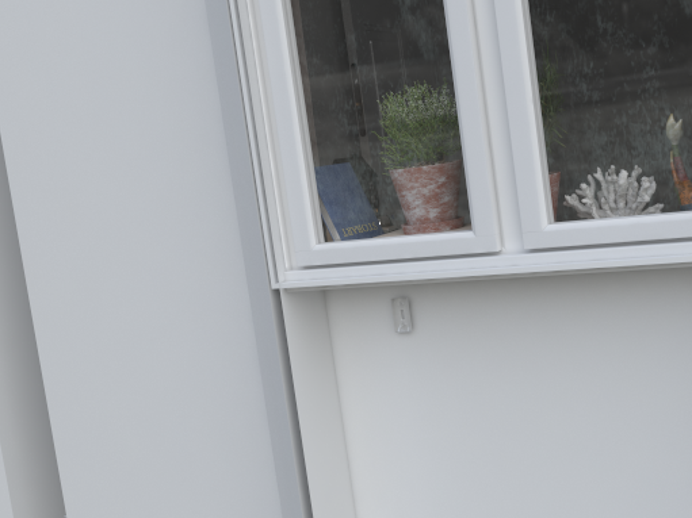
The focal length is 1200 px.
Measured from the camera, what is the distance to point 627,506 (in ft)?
7.94

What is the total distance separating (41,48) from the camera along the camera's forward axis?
301 centimetres

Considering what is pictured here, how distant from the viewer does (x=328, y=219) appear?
8.31 ft

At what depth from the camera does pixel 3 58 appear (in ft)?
10.1

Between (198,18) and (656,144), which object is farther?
(198,18)

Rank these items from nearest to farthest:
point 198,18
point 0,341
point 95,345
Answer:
1. point 198,18
2. point 95,345
3. point 0,341

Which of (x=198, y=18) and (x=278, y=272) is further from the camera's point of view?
(x=198, y=18)

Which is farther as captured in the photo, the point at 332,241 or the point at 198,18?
the point at 198,18

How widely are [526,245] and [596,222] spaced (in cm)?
15

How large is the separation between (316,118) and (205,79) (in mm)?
392

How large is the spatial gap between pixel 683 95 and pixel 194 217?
1217 millimetres

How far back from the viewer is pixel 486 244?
7.66 feet

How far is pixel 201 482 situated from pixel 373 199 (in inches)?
37.1

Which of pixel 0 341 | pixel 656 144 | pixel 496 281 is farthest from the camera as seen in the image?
pixel 0 341

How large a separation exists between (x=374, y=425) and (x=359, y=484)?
154 mm

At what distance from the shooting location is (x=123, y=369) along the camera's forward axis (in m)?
3.04

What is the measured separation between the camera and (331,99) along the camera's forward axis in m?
2.48

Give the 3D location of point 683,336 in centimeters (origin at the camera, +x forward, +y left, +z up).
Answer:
(231, -65, -15)

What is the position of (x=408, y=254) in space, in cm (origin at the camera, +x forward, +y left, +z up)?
(242, -13, 1)

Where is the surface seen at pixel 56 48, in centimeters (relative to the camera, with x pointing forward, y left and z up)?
(299, 72, 52)

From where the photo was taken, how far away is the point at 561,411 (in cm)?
246

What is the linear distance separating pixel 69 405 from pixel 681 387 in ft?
5.31

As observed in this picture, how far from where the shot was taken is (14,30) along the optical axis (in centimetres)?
305
